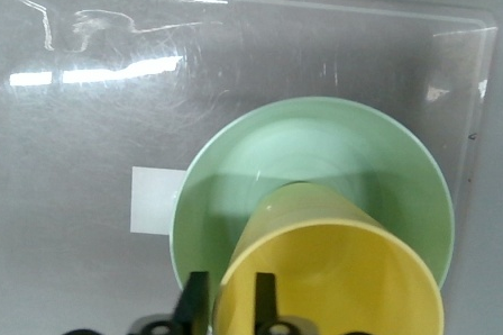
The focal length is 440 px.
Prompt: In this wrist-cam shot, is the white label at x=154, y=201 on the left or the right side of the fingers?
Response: left

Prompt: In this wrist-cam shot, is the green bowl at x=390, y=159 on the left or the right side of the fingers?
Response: right

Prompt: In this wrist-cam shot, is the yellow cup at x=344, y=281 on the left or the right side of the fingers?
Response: right

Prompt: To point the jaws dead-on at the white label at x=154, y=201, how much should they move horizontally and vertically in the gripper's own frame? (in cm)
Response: left 4.4 / up 3.0

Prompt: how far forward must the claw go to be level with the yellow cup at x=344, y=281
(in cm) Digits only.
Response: 4.8

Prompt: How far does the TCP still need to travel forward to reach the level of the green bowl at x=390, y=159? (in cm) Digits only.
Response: 5.1

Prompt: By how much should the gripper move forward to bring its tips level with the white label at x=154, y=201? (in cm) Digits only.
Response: 6.8

